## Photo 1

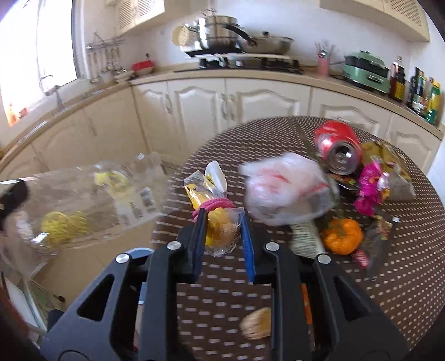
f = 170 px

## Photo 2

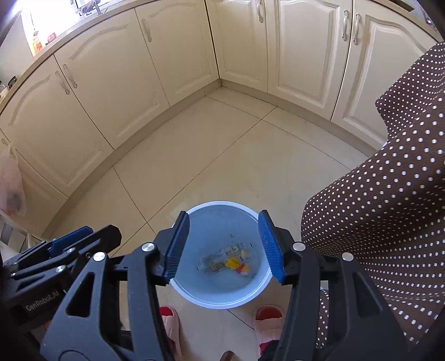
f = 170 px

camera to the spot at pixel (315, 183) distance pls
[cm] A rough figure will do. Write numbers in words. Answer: Sixty-five centimetres
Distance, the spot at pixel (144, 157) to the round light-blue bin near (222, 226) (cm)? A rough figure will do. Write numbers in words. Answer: Sixty-two centimetres
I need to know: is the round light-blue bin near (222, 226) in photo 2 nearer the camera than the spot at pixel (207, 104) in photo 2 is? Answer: Yes
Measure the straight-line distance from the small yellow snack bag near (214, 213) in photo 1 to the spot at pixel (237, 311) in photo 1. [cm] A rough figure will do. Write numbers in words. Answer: Eight centimetres
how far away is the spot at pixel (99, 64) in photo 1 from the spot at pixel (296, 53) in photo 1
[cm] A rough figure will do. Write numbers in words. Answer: One hundred seventy-four centimetres
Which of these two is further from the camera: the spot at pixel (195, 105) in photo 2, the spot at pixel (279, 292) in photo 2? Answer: The spot at pixel (195, 105) in photo 2
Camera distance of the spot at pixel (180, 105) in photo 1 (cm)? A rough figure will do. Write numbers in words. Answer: Ninety-eight centimetres
